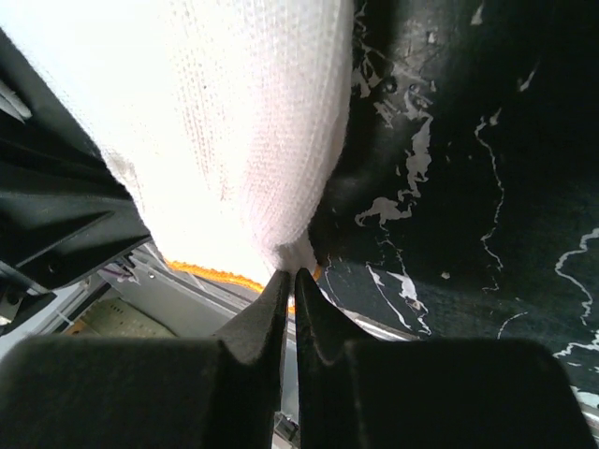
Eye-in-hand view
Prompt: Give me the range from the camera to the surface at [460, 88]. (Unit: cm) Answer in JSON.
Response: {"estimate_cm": 7.1}

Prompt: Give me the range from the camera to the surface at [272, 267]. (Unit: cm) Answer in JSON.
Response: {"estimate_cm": 14.0}

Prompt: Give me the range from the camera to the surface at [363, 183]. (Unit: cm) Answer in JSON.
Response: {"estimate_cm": 10.7}

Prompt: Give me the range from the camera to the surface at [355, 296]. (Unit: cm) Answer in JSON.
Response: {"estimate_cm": 16.5}

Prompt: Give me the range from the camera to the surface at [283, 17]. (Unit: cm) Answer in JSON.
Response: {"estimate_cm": 7.4}

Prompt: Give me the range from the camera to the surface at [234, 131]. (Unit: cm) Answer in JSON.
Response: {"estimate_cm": 10.4}

